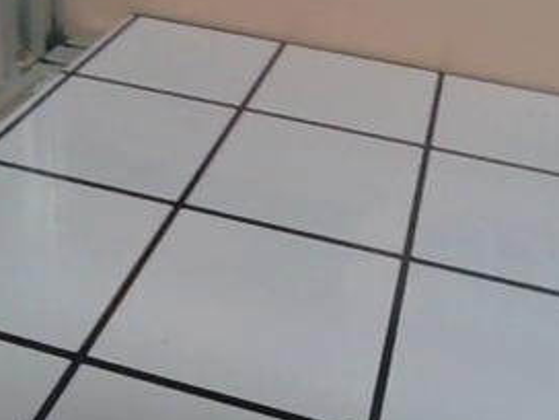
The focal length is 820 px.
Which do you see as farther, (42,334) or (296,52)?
(296,52)

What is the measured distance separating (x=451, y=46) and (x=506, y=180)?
126 millimetres

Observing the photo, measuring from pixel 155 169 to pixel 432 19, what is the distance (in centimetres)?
21.2

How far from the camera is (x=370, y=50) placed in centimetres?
51.2

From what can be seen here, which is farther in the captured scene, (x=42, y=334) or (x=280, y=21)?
(x=280, y=21)

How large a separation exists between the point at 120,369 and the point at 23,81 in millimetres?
266

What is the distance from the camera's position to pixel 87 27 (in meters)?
0.550

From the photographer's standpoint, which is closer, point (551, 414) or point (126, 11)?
point (551, 414)

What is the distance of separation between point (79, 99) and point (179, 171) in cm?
8.7

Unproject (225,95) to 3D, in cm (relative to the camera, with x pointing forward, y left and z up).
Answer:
(44.9, 3.0, 6.3)

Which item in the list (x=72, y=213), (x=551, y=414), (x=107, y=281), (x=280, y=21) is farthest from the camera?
(x=280, y=21)

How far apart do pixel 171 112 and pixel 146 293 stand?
0.485 ft

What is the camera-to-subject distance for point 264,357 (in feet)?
0.931

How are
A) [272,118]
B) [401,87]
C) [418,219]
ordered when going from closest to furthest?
[418,219], [272,118], [401,87]

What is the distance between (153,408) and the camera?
25.8 centimetres

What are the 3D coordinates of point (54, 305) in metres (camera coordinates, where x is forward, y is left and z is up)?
(0.292, 0.082, -0.035)

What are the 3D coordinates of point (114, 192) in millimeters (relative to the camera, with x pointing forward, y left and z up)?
(357, 73, 8)

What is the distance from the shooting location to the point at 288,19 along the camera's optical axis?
51.3 cm

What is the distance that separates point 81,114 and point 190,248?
125mm

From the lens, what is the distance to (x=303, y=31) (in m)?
0.515

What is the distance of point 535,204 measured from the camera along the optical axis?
0.387m

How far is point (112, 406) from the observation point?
257 millimetres

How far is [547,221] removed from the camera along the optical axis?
1.233ft
